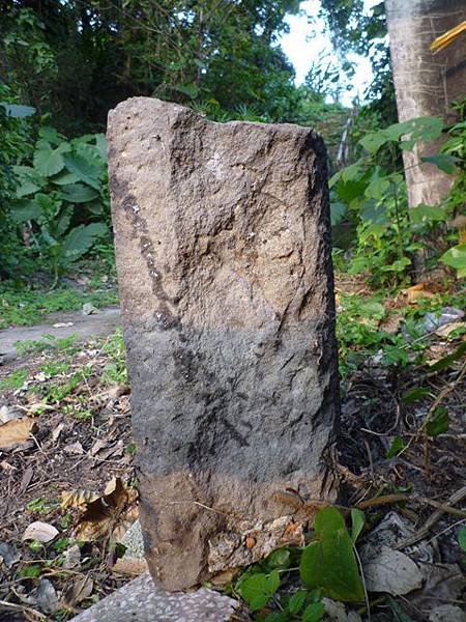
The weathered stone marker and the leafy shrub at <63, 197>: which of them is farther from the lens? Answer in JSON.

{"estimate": "leafy shrub"}

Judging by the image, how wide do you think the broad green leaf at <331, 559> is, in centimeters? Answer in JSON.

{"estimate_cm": 6.7}

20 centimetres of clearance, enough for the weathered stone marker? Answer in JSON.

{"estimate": false}

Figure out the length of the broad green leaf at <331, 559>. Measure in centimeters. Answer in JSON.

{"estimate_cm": 11.1}

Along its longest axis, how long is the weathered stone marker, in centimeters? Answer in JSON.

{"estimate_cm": 58.8}

